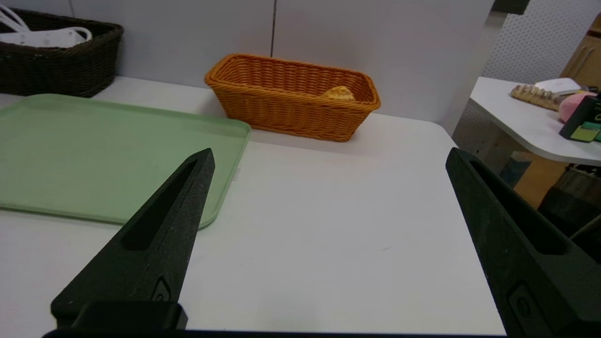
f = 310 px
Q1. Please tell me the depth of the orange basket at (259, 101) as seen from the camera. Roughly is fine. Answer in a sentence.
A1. It's roughly 492 millimetres from the lens.

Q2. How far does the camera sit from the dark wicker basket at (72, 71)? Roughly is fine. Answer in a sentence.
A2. That's 503 millimetres.

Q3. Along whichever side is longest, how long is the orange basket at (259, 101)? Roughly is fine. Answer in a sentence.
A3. I'd say 261 millimetres.

